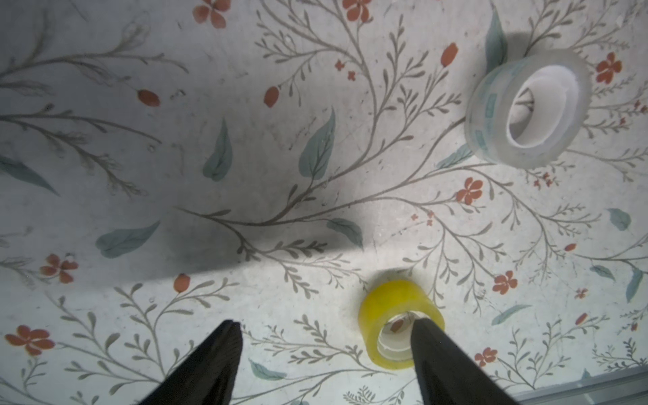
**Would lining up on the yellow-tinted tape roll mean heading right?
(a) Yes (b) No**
a

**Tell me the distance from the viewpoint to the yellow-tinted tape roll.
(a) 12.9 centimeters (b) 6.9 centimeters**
a

